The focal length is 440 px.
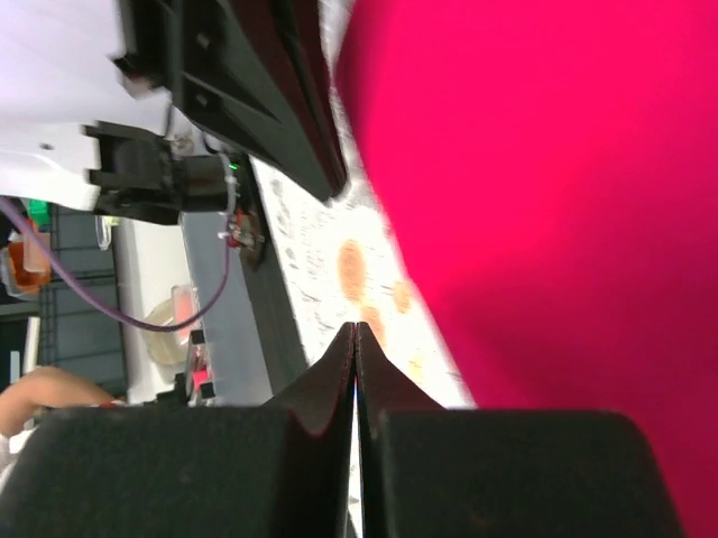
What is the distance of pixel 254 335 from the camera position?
1.674ft

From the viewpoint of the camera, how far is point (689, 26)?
0.100 meters

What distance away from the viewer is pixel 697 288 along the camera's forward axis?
10.5cm

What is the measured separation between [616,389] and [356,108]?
0.484ft

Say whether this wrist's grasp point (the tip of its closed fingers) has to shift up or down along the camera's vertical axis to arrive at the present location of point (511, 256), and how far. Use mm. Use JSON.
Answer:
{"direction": "up", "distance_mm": 25}

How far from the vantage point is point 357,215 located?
263 millimetres

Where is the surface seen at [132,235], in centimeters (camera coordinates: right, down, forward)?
(-122.4, -20.6, 236.9)

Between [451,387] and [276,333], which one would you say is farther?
[276,333]

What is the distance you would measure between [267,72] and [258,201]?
0.284 m

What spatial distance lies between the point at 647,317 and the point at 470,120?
8.0 centimetres

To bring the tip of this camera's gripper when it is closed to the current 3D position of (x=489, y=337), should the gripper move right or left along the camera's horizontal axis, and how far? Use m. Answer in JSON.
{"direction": "right", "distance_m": 0.047}

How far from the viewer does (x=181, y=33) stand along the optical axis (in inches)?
6.66

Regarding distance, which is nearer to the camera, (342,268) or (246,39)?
(246,39)

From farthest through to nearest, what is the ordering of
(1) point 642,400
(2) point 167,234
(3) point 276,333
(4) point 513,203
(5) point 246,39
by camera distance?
(2) point 167,234 > (3) point 276,333 > (5) point 246,39 > (4) point 513,203 > (1) point 642,400

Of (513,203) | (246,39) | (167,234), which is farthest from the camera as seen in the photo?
(167,234)

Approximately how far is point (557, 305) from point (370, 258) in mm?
135

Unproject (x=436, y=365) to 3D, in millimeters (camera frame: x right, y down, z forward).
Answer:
(37, 44, 209)

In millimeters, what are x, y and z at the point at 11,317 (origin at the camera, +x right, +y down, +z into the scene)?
(-1853, 234, 2321)

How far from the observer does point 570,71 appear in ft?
0.392

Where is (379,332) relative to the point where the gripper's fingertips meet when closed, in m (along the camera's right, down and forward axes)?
(0.013, 0.014, 0.104)

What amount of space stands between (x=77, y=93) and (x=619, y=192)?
2.467 ft

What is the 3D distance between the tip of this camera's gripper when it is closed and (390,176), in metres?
0.066

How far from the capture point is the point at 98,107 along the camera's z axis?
669mm

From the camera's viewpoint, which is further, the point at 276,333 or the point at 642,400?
the point at 276,333

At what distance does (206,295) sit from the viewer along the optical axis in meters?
0.777

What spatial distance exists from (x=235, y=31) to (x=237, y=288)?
432mm

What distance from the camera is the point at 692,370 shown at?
4.22 inches
